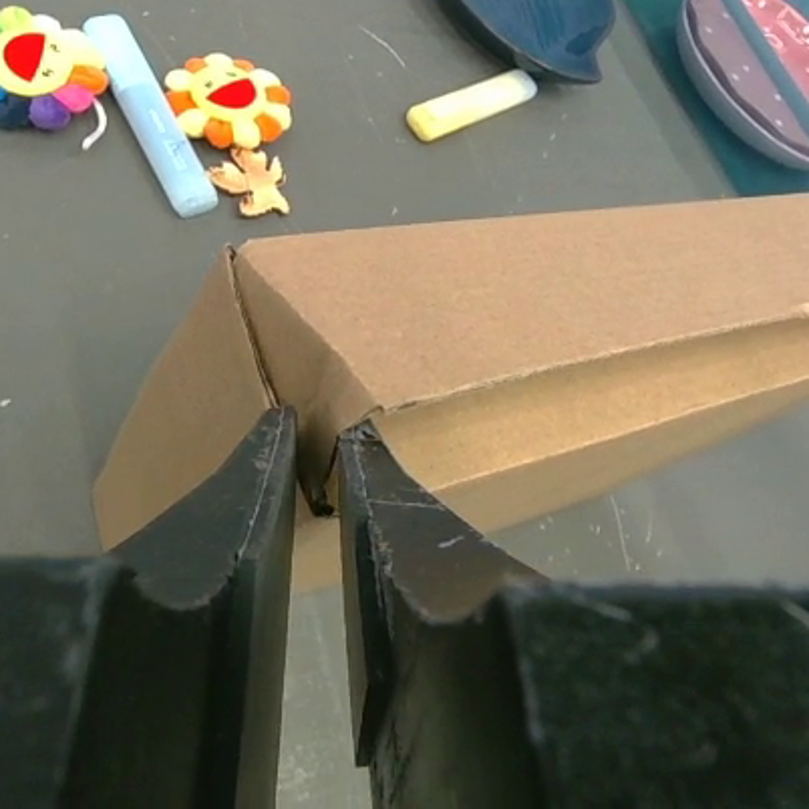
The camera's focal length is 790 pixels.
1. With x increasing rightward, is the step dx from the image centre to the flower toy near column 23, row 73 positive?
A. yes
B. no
B. no
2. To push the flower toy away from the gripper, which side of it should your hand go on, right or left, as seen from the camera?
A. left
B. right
B. right
